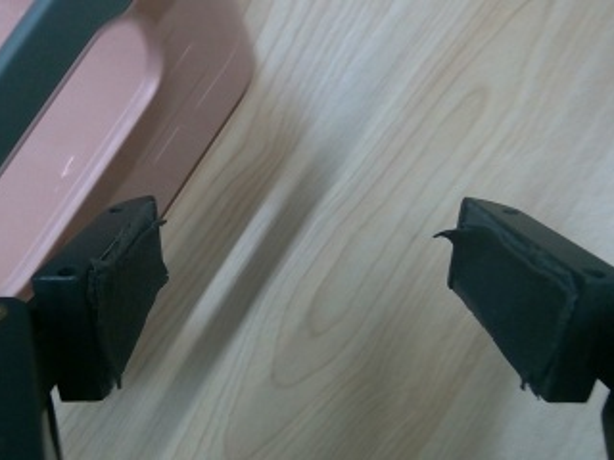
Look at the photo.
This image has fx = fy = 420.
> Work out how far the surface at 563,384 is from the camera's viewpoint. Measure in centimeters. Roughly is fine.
Roughly 8 centimetres.
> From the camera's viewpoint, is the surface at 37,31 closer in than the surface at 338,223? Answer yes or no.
Yes.
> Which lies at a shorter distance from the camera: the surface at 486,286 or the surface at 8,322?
The surface at 8,322.
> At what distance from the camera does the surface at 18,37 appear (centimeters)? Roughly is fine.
Roughly 8 centimetres.
